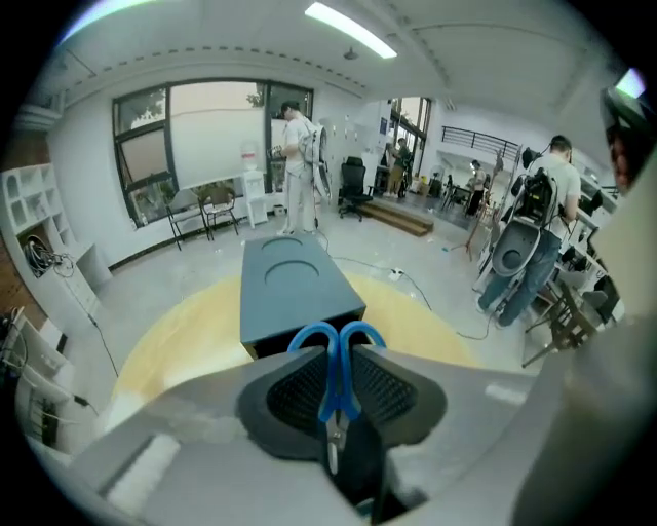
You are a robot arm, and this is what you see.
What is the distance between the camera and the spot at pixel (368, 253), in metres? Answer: 1.88
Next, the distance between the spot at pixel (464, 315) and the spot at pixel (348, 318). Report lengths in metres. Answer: 1.62
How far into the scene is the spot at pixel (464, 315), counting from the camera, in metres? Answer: 1.19
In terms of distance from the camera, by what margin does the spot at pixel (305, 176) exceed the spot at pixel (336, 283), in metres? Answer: 1.39
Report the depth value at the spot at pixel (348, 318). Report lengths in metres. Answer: 0.20
